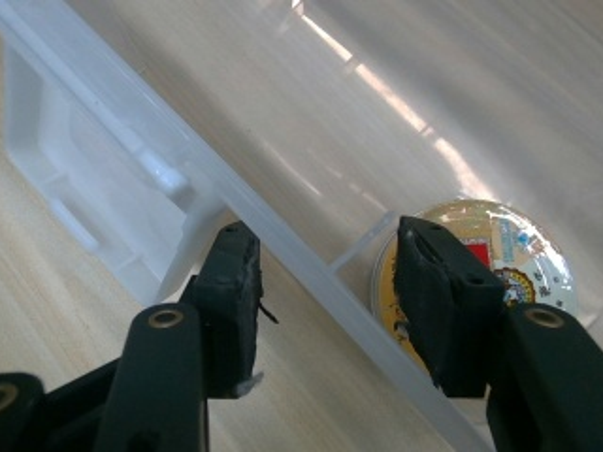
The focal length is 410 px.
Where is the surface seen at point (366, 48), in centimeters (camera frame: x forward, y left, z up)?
(18.7, -3.0, 8.1)

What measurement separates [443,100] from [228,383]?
0.16m

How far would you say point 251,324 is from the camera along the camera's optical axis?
0.08 meters

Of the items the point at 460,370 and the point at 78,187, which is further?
the point at 78,187

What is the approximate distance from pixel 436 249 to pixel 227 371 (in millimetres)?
49

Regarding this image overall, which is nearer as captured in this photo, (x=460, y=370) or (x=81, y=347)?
(x=460, y=370)

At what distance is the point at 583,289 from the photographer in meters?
0.17

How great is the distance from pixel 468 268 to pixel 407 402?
103mm

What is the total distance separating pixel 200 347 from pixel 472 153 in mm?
156

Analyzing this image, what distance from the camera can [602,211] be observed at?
17.7 centimetres

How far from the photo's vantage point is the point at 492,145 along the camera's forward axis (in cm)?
18.0

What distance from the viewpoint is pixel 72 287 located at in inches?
6.51

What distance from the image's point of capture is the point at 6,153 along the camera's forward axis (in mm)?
174

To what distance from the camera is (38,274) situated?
166 mm

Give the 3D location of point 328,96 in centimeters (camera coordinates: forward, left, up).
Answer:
(18.2, -1.2, 5.7)

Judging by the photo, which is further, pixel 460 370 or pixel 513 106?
pixel 513 106

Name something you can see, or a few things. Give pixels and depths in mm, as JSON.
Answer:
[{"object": "round yellow tin", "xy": [505, 258], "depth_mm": 145}]

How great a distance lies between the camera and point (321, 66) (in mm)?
185
